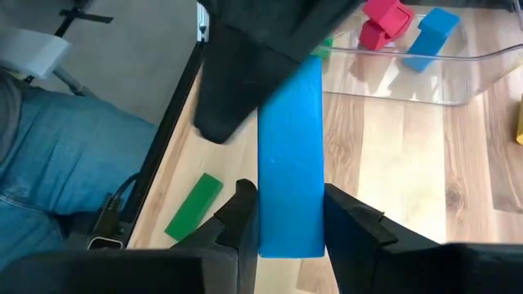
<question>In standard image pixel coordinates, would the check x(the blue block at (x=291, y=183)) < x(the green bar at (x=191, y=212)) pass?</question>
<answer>No</answer>
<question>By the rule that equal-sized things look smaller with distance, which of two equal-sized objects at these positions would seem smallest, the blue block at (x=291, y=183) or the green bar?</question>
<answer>The green bar</answer>
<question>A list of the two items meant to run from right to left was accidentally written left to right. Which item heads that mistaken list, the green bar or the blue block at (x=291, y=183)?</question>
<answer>The green bar</answer>
